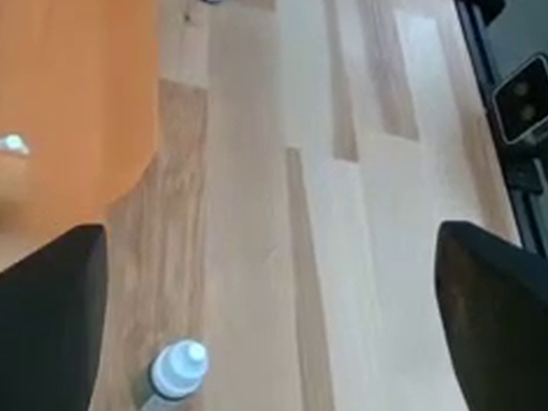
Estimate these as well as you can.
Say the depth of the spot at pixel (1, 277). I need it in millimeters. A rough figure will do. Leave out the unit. 86
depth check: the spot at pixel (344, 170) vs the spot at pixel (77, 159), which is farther spot at pixel (344, 170)
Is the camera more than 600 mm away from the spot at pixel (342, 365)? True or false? false
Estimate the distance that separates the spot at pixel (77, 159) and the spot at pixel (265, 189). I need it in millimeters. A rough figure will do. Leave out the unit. 95
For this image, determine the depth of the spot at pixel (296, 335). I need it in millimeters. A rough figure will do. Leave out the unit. 344
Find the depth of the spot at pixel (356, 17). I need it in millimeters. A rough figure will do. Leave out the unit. 484
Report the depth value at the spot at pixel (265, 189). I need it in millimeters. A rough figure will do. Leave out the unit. 379
